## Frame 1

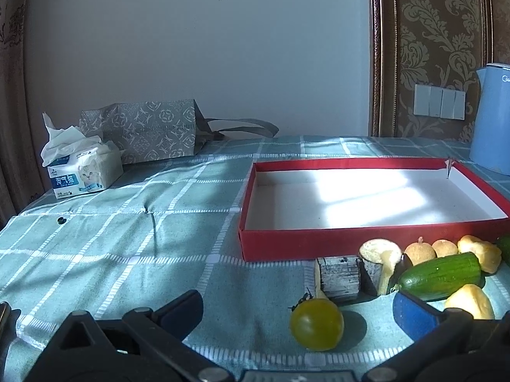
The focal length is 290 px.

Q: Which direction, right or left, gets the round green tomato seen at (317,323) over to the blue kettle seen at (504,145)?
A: right
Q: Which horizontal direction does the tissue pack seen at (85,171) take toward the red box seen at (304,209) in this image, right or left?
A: right
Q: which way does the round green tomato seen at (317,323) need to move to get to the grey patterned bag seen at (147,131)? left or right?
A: left
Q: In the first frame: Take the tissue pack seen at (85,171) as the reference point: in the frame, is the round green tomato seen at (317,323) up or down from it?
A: down
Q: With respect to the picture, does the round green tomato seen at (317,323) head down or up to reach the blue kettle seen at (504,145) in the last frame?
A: up
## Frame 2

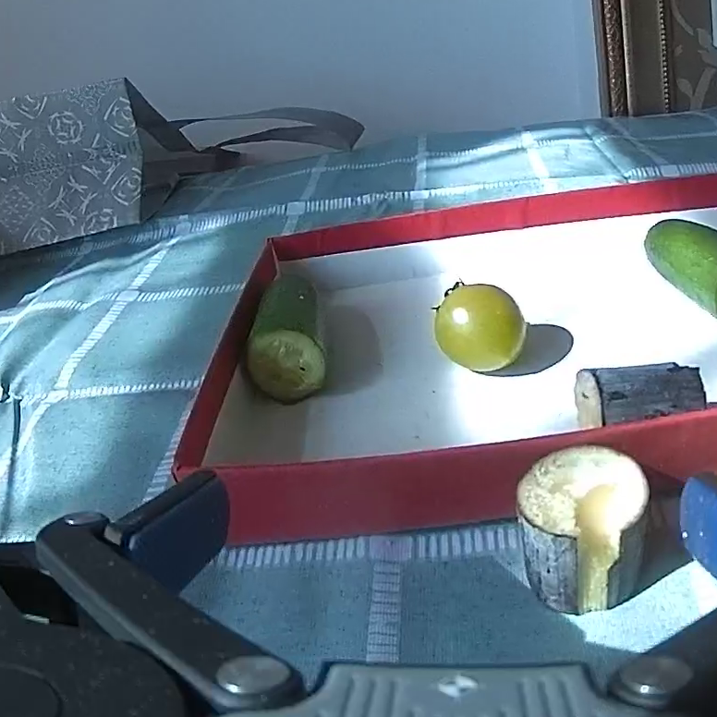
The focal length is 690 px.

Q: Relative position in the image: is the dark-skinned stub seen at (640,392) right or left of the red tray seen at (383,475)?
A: right
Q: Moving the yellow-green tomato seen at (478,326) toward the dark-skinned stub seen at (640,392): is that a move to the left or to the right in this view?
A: right
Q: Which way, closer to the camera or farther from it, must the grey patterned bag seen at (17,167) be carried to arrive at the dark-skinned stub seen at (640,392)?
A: closer
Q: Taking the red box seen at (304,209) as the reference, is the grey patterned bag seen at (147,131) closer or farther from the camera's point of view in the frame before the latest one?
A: farther
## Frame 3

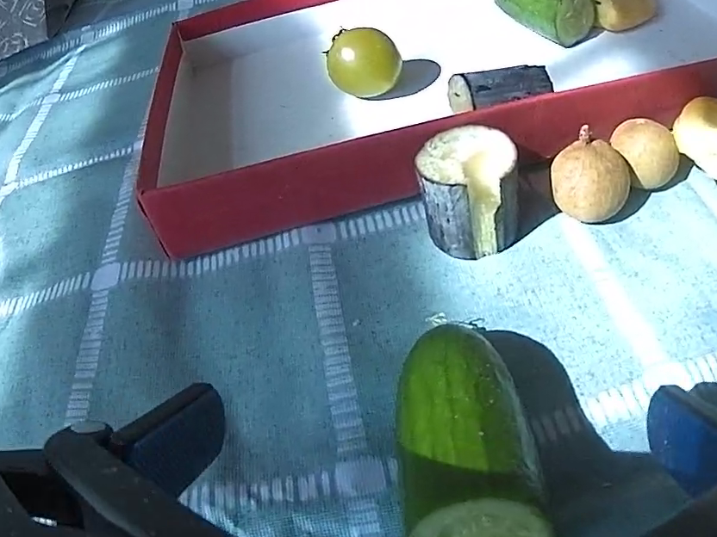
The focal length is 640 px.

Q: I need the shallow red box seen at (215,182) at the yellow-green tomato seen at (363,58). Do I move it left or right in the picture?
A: right
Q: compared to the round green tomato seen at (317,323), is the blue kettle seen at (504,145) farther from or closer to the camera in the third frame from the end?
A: farther
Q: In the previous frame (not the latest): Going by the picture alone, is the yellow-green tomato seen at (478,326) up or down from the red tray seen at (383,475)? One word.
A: up
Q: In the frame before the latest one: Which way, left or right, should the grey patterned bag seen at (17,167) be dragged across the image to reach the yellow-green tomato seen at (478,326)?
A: right
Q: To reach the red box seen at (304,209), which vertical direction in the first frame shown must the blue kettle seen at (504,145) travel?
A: down
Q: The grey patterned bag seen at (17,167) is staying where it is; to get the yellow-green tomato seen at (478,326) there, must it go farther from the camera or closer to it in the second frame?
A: farther
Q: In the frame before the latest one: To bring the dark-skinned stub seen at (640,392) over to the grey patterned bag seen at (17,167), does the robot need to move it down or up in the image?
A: up
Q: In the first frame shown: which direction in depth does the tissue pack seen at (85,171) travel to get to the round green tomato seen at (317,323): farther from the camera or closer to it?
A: closer
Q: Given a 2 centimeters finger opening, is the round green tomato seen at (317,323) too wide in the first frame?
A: yes
